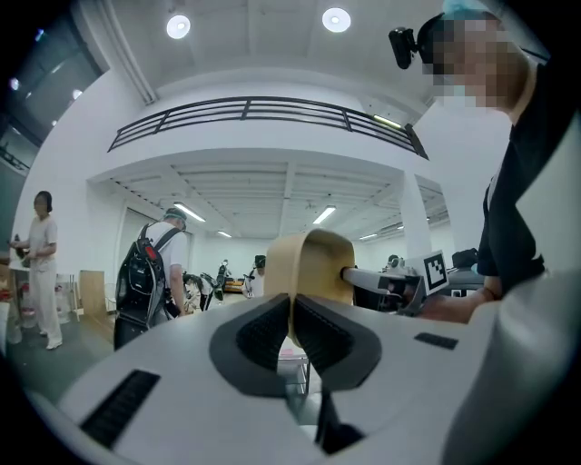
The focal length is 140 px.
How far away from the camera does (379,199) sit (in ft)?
8.473

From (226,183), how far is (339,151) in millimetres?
1951

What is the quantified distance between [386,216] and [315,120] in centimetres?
383.5

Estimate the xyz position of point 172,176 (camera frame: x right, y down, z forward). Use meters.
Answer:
(-2.011, -0.915, 1.849)

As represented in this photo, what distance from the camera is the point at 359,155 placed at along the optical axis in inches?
54.28

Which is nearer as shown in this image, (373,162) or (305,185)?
(373,162)

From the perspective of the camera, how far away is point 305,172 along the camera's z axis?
6.806ft

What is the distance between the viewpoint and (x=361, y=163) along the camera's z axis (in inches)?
56.18

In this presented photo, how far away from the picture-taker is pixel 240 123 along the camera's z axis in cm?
132.0

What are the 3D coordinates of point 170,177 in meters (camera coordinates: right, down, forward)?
(-2.111, -0.930, 1.901)

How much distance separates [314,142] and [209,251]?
617.7 centimetres

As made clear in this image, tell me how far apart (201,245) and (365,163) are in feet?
22.079

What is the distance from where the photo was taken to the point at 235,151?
128.3 cm

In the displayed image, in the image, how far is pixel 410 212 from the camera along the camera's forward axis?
1.415m

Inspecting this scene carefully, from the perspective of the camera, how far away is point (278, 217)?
166.02 inches

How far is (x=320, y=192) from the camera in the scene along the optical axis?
2720 millimetres

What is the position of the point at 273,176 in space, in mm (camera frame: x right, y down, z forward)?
(-257, -879, 2172)

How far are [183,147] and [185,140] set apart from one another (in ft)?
0.401

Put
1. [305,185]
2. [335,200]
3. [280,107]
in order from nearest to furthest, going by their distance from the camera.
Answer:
[280,107] < [305,185] < [335,200]

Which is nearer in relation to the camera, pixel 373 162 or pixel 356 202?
pixel 373 162

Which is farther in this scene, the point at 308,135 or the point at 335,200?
the point at 335,200

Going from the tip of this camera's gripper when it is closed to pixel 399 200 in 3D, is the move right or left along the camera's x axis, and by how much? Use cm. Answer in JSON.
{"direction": "right", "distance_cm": 152.3}

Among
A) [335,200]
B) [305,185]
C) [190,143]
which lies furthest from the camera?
[335,200]

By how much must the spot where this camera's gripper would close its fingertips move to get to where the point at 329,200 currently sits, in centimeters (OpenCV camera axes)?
(91.2, -74.0, 296.2)

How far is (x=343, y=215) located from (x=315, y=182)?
2.191 metres

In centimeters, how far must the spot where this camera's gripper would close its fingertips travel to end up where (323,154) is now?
156.0
